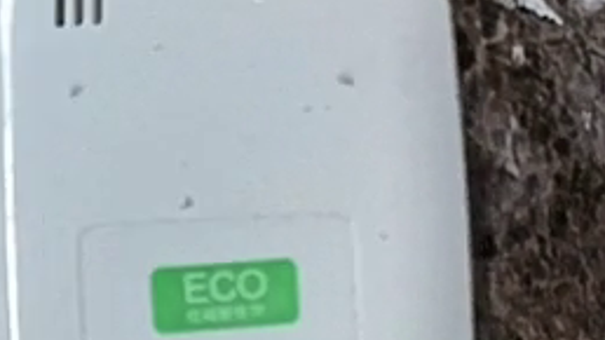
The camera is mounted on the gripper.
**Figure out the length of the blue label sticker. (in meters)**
not in frame

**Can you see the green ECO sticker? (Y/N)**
Y

